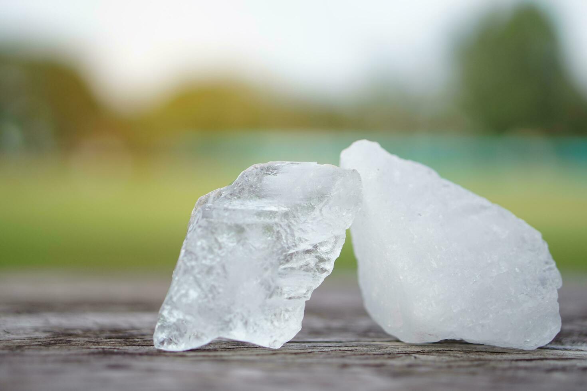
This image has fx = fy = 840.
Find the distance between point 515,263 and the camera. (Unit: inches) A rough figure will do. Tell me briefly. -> Point 515,263 sits 7 in from the camera.
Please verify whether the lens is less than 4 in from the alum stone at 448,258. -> nope
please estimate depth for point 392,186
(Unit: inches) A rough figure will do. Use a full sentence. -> The estimated depth of point 392,186 from the camera is 7 in.
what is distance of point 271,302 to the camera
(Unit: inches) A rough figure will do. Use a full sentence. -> Seen from the camera, point 271,302 lies at a depth of 7 in.
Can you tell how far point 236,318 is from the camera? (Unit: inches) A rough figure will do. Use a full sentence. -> The distance from the camera to point 236,318 comes out to 7 in.
